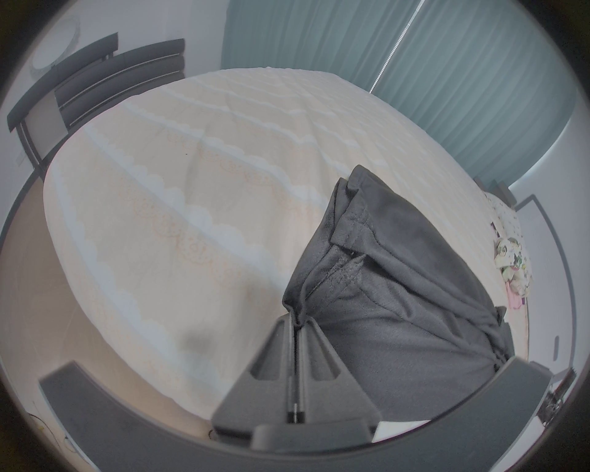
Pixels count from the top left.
- pixel (324,319) distance from lens: 9.7 cm
- camera depth of pixel (279,99): 23.7 cm
- pixel (399,151) camera depth: 28.6 cm
- pixel (278,205) camera depth: 12.4 cm
- nearer of pixel (237,364) and pixel (237,201): Pixel (237,364)
